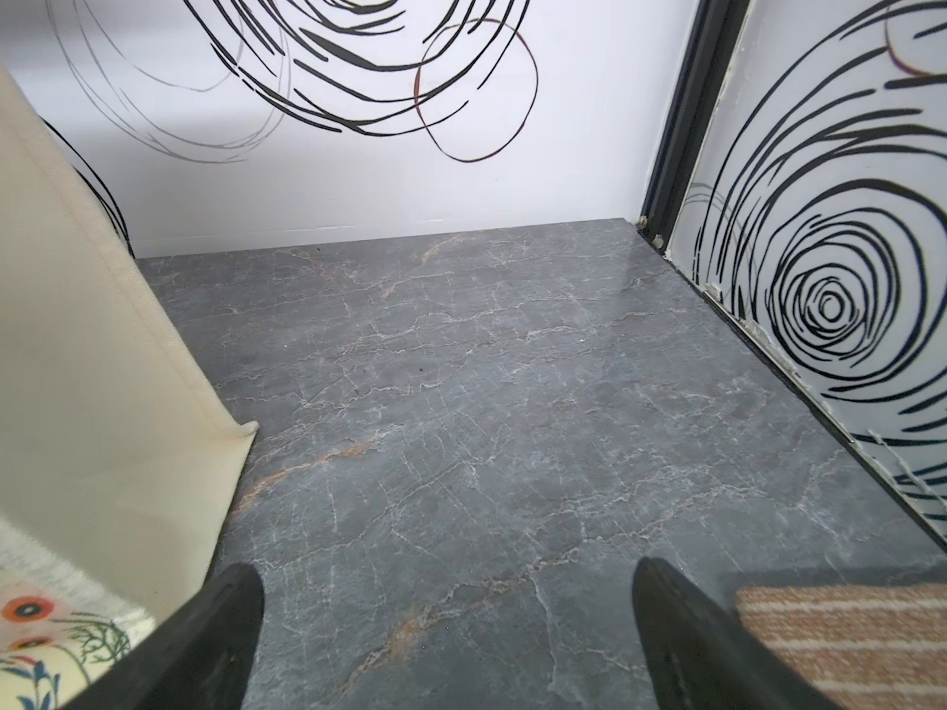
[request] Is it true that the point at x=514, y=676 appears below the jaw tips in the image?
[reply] Yes.
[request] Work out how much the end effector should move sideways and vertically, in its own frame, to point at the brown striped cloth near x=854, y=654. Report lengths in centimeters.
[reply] Right: 14.9 centimeters, down: 6.9 centimeters.
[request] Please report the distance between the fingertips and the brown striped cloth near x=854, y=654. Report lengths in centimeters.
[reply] Approx. 16.6 centimeters.
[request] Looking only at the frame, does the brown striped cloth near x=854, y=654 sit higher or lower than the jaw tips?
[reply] Lower.
